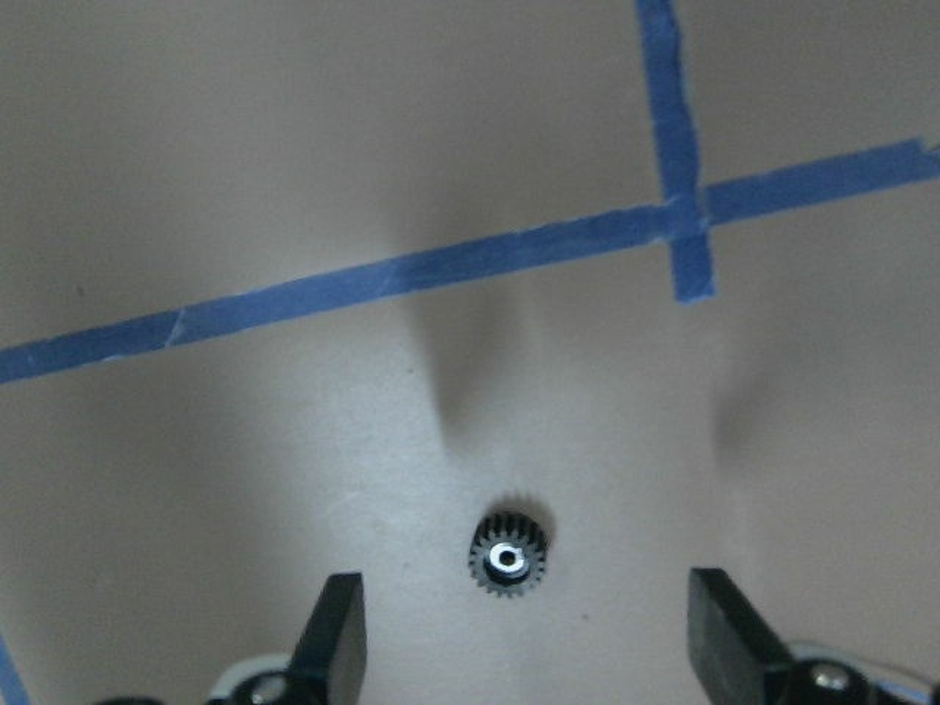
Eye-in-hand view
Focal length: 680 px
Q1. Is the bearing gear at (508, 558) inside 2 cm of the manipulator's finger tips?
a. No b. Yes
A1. a

